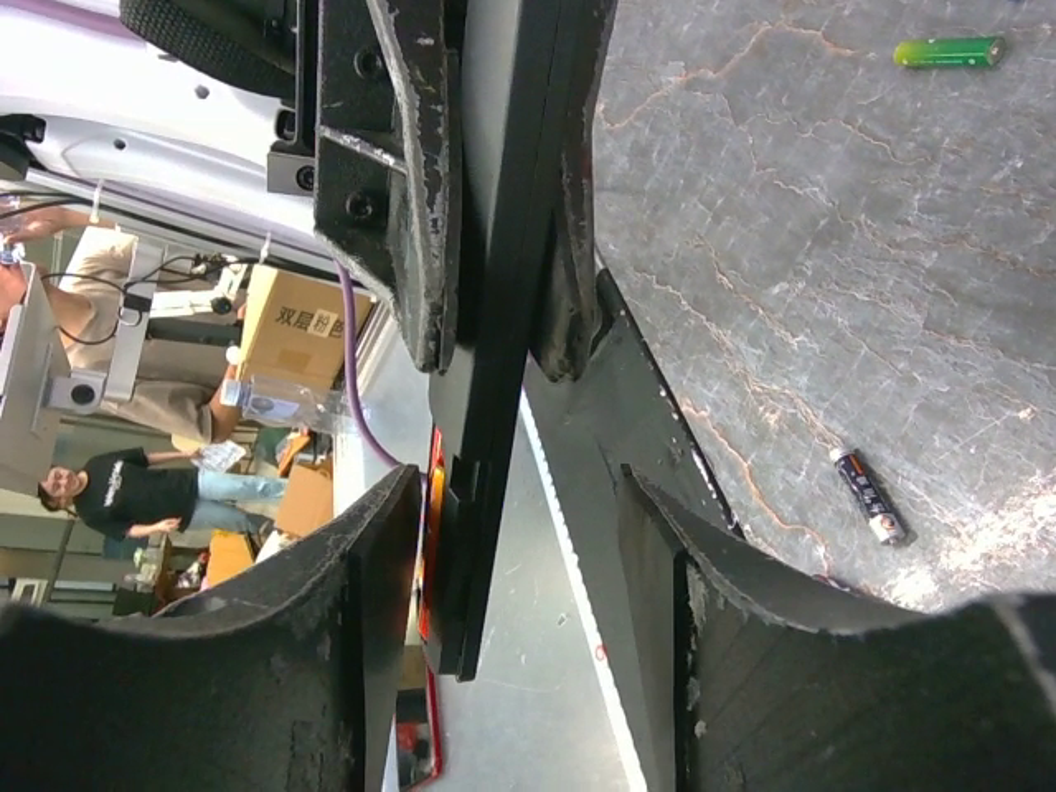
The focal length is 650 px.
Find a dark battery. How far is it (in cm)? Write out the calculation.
Position in the image: (881, 520)
Edges: (839, 449), (895, 543)
Size in the image = sqrt((895 - 839)^2 + (543 - 449)^2) = 109 px
True size ≈ 4.2 cm
Depth = focal length * true size / size in the image = 650 * 4.2 / 109 = 25.0 cm
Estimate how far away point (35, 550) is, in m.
3.886
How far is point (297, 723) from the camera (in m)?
0.066
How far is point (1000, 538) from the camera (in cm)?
21.8
